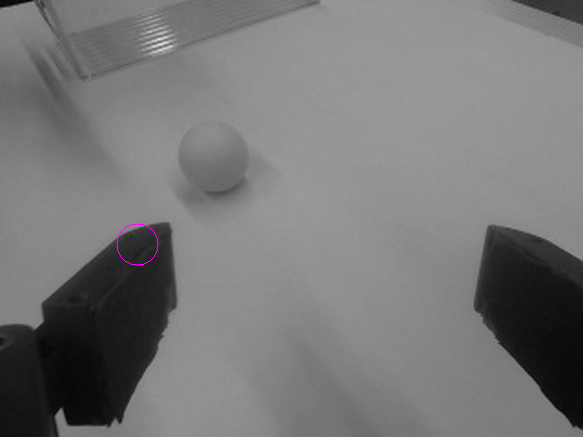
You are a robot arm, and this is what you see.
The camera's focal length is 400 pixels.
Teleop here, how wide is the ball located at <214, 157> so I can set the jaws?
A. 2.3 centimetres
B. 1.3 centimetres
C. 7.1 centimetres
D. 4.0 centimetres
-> D
